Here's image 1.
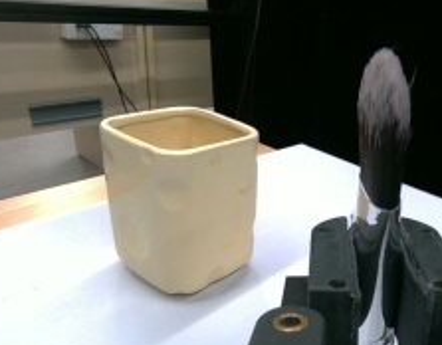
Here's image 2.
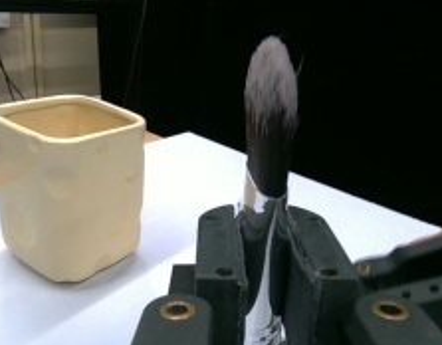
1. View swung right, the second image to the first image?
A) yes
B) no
B) no
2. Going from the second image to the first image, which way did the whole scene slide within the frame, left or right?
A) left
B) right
B) right
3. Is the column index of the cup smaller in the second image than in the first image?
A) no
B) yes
B) yes
